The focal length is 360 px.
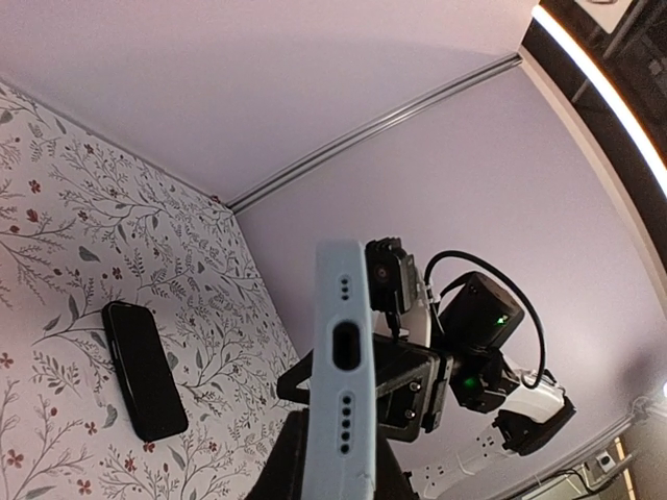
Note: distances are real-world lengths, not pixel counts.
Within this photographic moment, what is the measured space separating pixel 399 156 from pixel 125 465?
85.8cm

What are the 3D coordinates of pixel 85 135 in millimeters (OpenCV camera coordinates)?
(-351, -157, 411)

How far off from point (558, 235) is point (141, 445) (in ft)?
3.07

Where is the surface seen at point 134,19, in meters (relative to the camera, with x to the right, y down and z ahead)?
(-0.243, -0.281, 0.335)

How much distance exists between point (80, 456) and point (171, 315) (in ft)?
0.81

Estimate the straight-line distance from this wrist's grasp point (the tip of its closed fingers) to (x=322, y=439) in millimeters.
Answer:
38

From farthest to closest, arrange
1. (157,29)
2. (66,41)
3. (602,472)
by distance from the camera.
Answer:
(602,472) > (157,29) > (66,41)

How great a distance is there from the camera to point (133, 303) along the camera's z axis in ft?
1.23

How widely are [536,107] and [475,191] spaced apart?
0.33 meters

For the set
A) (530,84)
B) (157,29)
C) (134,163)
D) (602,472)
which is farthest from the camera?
(530,84)

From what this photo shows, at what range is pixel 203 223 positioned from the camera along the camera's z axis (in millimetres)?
684

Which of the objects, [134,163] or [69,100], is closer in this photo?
[69,100]

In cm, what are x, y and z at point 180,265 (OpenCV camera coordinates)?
(-23.4, 3.1, 52.3)

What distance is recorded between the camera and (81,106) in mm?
399

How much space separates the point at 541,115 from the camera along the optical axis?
0.83 m

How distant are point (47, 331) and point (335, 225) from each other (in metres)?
0.71

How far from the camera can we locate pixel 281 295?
0.88 meters

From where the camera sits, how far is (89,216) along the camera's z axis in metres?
0.36

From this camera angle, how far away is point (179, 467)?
0.29 metres

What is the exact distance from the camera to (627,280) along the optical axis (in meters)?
0.71

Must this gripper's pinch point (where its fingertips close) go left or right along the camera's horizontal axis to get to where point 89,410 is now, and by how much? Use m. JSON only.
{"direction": "left", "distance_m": 0.209}

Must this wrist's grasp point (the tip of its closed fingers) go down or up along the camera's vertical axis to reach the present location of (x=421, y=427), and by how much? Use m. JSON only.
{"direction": "down", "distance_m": 0.085}

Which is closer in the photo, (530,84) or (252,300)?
(252,300)

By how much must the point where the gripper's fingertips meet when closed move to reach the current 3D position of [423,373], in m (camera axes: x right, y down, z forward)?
(0.062, 0.034, 0.128)

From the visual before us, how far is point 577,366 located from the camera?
2.331ft

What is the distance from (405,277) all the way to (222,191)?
0.71 m
